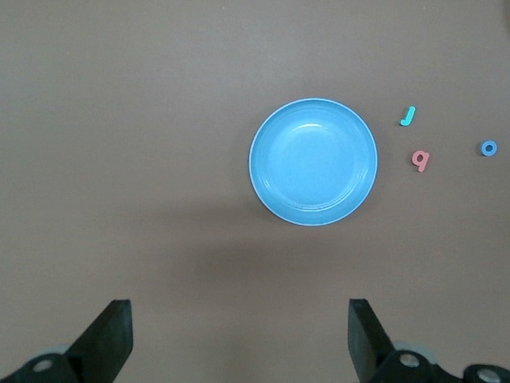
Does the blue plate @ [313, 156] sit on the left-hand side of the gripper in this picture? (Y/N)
N

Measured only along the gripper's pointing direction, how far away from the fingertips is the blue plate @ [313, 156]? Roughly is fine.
about 17 in

